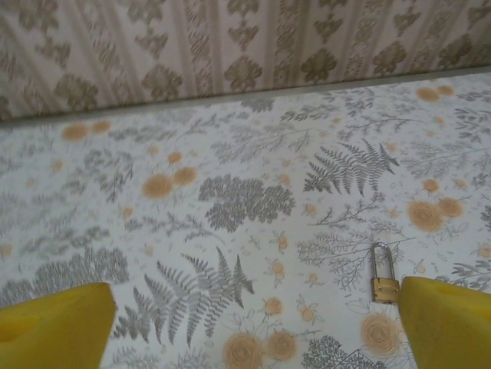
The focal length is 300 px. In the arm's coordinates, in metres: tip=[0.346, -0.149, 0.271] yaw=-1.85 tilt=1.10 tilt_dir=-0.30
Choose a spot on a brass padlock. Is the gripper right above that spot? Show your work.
Brass padlock: at (384, 288)
Spot straight below the gripper: below the picture
Offset right in the picture ~ 0.156 m
Offset up in the picture ~ 0.079 m
Picture right, in the arm's axes = (cos(yaw), sin(yaw)) = (cos(-1.85), sin(-1.85)) = (-0.276, -0.961)
Picture up, in the arm's axes = (-sin(yaw), cos(yaw)) = (0.961, -0.276)
Move = offset right * picture right + offset up * picture up = 0.156 * (-0.276, -0.961) + 0.079 * (0.961, -0.276) = (0.033, -0.172) m
Goal = tip + move = (0.346, -0.149) + (0.033, -0.172) = (0.379, -0.321) m
Distance to move = sqrt(0.033**2 + (-0.172)**2) = 0.175 m
Lined up (within 0.02 m)? 0.175 >= 0.02, so no
